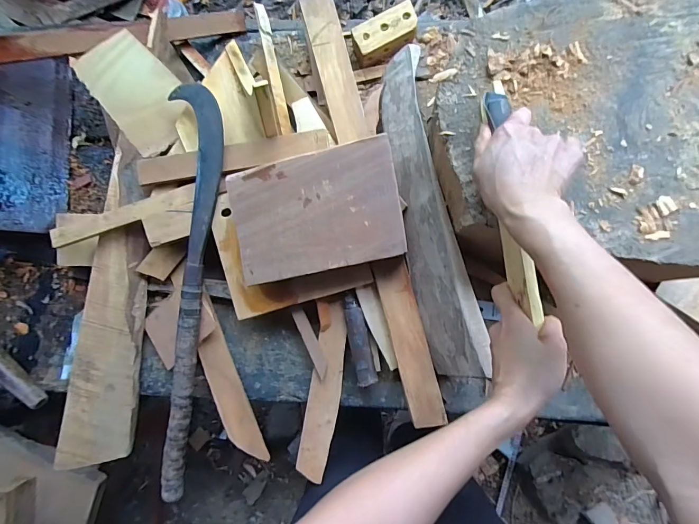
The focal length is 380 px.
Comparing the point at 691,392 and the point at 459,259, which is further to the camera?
the point at 459,259

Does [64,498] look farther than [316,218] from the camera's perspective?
Yes

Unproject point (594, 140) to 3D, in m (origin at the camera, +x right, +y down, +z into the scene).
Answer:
(0.274, -0.136, 0.421)

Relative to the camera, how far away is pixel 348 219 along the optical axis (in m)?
0.503

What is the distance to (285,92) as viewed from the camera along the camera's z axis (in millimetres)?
608

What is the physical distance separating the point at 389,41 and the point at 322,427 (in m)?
0.623

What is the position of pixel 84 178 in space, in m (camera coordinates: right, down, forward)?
(-0.478, -0.151, 0.680)

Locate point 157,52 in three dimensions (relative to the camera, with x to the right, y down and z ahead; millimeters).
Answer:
(-309, -337, 606)

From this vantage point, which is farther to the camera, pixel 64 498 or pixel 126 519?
pixel 126 519

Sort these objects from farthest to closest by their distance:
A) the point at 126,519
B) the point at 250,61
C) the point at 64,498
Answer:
the point at 126,519 → the point at 64,498 → the point at 250,61

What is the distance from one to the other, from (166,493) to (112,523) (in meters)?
0.891

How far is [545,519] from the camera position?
1.126 metres

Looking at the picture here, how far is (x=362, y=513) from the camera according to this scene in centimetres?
26.6

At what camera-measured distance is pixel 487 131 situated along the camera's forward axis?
0.391m

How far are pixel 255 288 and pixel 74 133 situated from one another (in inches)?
18.72

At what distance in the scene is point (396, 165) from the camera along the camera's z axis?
58.4 cm

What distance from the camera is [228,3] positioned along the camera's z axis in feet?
4.270

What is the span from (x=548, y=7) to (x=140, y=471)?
1.607m

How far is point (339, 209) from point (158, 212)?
0.928ft

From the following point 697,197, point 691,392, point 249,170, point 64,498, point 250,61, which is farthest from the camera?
point 64,498

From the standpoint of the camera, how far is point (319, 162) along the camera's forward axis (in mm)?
506

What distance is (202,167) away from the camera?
55.9cm

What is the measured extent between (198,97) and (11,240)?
0.441m
